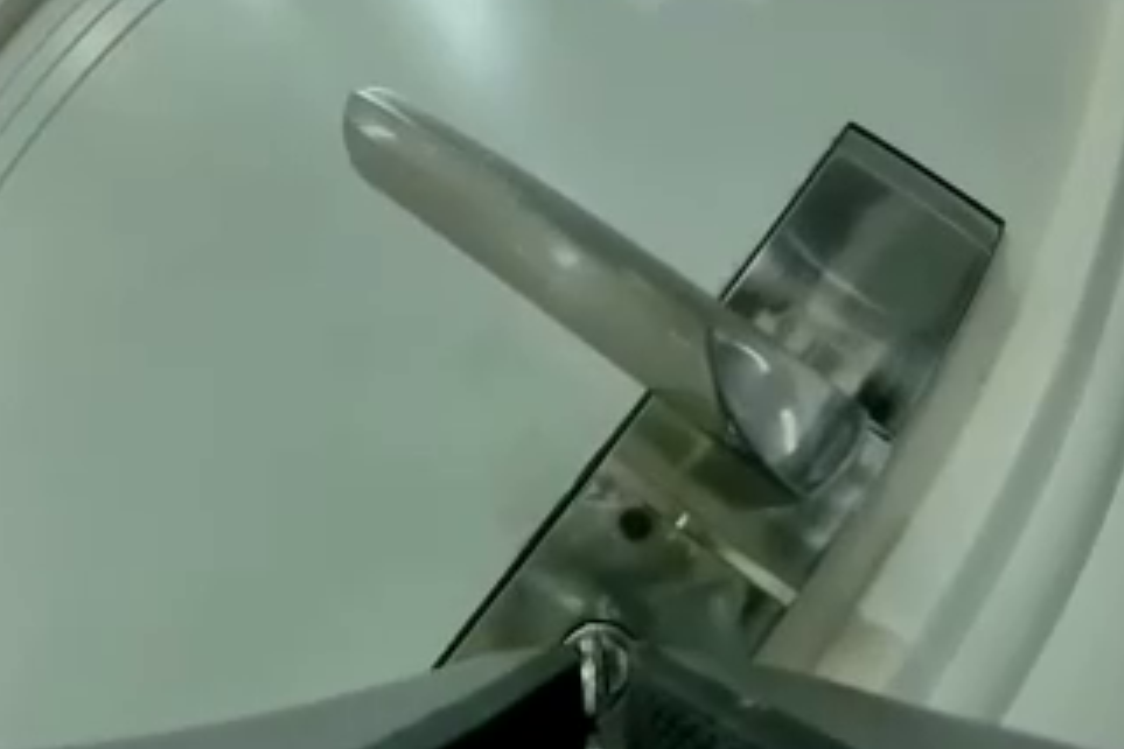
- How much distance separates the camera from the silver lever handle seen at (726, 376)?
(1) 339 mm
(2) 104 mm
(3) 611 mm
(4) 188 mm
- (2)
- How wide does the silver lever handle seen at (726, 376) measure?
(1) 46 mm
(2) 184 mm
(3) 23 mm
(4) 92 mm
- (3)
